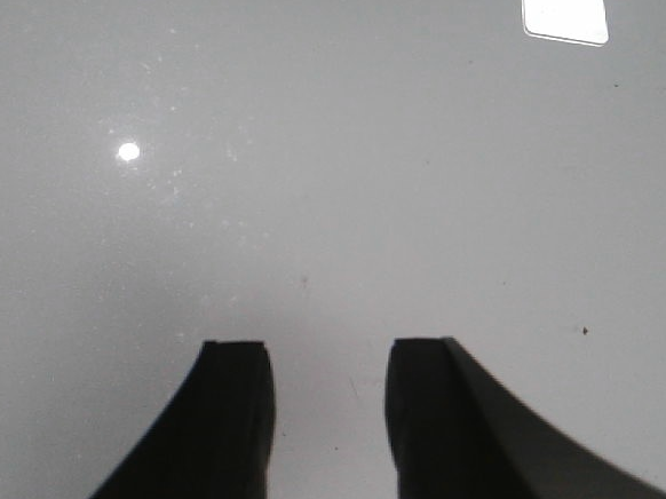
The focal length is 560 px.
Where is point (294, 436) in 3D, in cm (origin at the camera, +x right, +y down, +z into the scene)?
(-1.8, 8.6, 26.4)

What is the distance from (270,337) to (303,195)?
82 mm

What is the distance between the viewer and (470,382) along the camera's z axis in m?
0.092

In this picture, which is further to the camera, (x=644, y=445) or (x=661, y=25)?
(x=661, y=25)

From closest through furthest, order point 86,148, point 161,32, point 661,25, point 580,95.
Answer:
point 86,148 → point 161,32 → point 580,95 → point 661,25

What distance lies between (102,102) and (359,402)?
0.217 metres

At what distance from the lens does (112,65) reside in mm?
327

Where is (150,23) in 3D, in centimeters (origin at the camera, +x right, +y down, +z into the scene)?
(-11.3, -14.0, 34.3)

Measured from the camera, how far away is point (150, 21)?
0.344 m

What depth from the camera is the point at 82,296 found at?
27.4cm

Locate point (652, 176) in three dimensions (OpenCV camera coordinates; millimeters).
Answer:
(195, -45, 351)

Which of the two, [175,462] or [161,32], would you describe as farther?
[161,32]

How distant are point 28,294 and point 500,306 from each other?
239 mm

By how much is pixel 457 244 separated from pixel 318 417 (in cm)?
12.0

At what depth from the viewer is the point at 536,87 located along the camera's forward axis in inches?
14.40

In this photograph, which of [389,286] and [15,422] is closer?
[15,422]

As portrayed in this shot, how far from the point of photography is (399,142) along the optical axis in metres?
0.335

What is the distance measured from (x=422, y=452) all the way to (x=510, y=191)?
27.3cm

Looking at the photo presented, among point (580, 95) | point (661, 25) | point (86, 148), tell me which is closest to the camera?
point (86, 148)

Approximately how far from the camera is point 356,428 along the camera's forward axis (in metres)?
0.270

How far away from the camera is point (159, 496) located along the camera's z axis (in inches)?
2.80

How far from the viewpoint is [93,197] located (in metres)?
0.294
